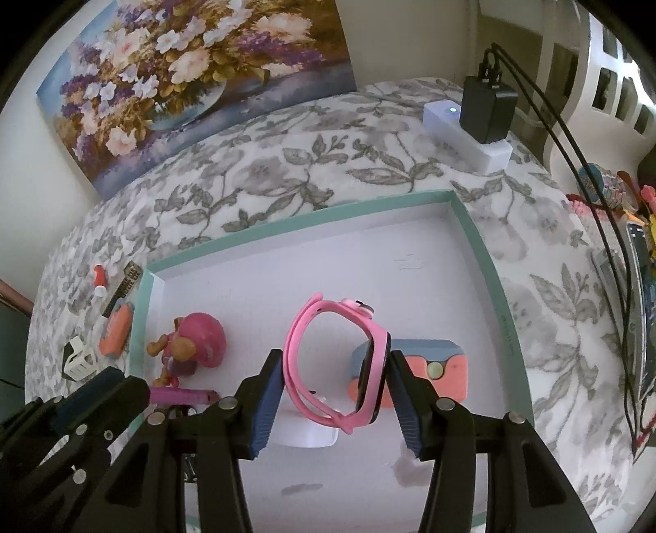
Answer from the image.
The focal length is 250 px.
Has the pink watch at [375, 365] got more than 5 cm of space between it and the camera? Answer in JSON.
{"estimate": true}
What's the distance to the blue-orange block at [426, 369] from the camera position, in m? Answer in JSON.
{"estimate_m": 0.133}
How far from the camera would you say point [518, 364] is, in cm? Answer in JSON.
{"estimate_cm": 12.0}
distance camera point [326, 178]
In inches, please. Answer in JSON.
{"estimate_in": 9.4}
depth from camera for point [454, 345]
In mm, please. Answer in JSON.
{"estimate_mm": 138}
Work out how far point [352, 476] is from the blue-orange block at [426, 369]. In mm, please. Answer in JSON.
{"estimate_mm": 87}
